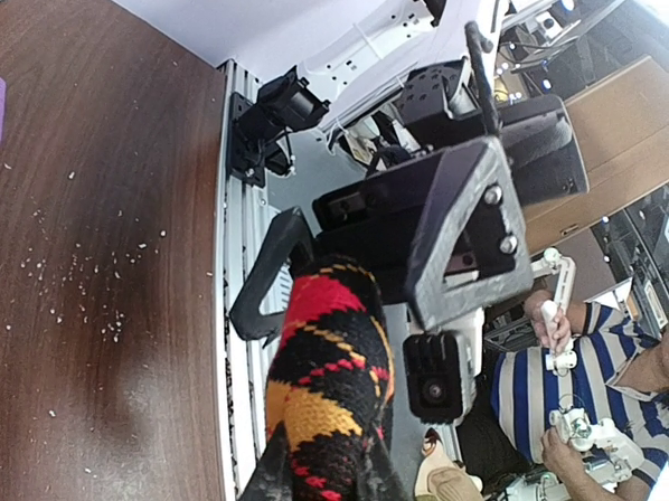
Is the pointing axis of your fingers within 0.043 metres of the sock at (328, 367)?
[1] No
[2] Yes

[2] Yes

